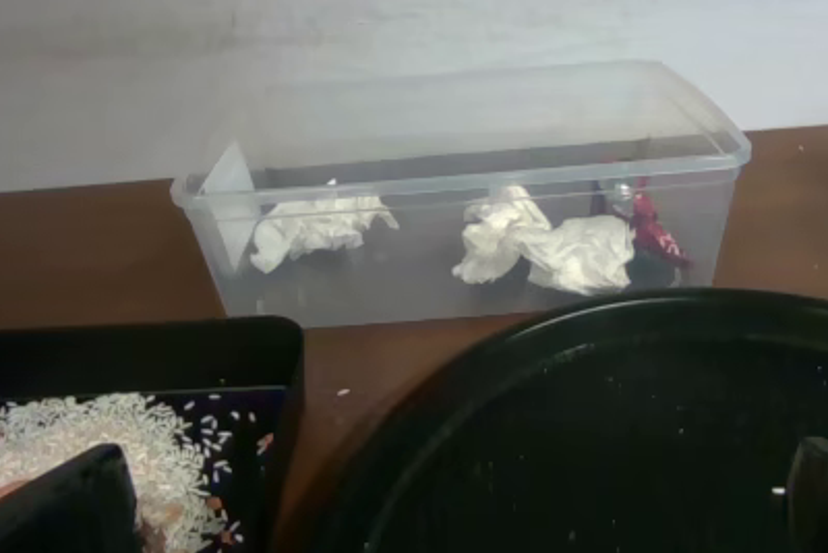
Operator: Would the white tissue located at [508, 214] remain out ahead of the end effector after it moves 170 mm forward?
A. No B. Yes
Robot: B. Yes
Operator: Looking at this frame, should the TCP go left to align with the white tissue located at [508, 214]?
A. Yes B. No
Robot: B. No
